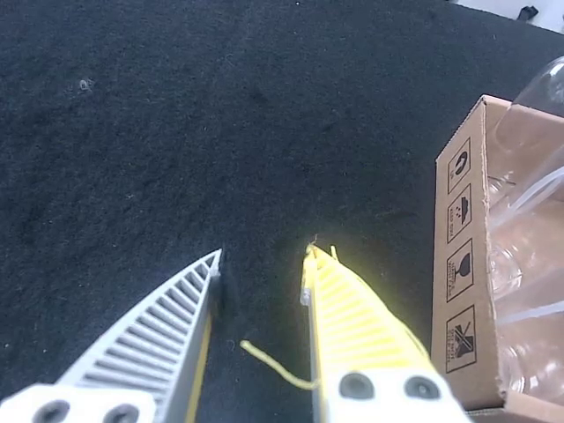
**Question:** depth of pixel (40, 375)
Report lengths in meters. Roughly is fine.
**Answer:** Maybe 0.15 meters.

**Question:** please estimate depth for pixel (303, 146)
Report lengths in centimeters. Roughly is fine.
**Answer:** Estimated at 22 centimeters.

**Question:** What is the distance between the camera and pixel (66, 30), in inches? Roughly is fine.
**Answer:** It's about 11 inches away.

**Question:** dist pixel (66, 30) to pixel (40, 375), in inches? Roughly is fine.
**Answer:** 9 inches

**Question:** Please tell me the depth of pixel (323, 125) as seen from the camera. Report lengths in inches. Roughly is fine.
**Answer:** I'd estimate 9 inches.

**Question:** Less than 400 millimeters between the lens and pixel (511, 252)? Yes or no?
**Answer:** yes

